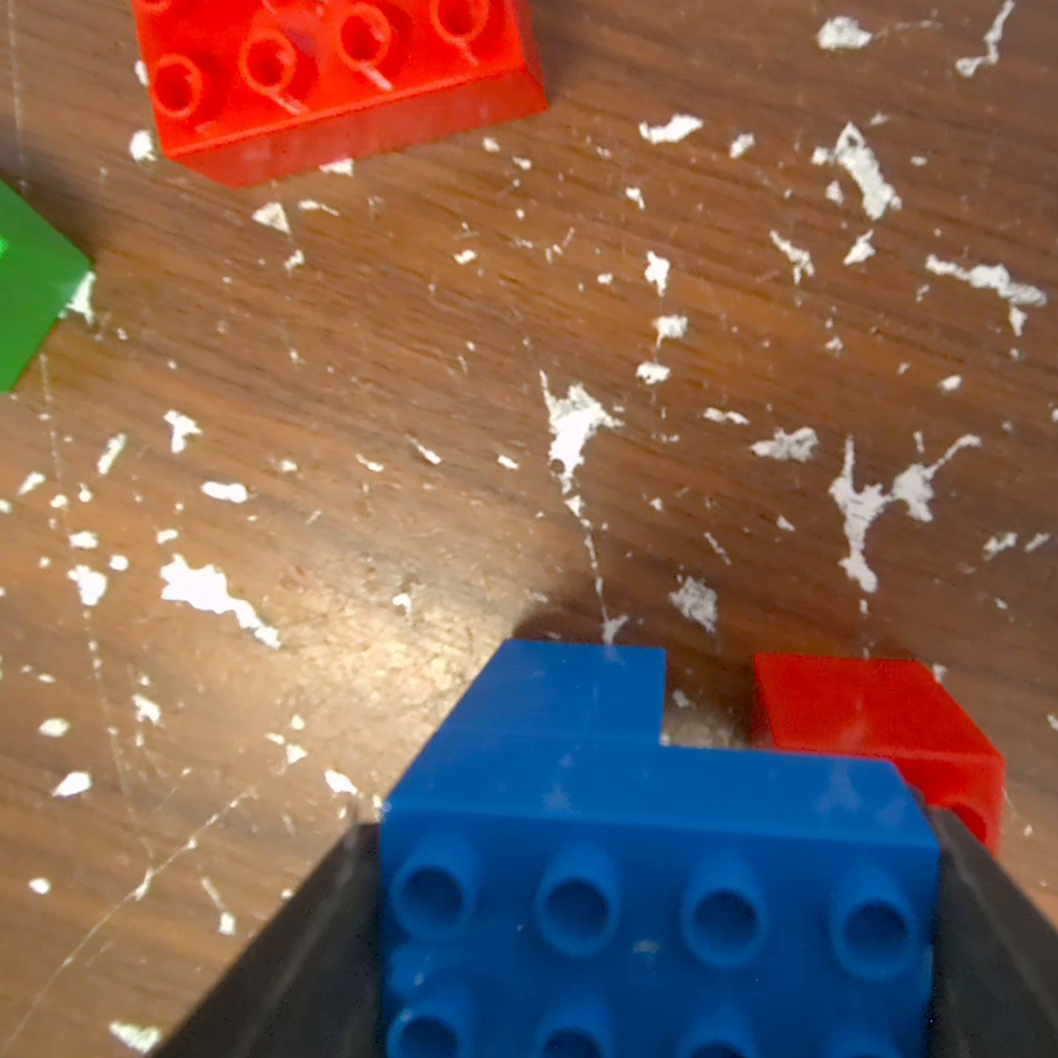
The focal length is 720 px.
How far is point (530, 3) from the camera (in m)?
0.13
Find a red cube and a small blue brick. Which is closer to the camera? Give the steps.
Red cube: at (337, 36), depth ≈ 11.3 cm
Small blue brick: at (660, 916), depth ≈ 7.7 cm
Compare the depths: 7.7 < 11.3
Answer: small blue brick
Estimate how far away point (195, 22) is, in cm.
11.9
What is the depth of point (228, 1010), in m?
0.07
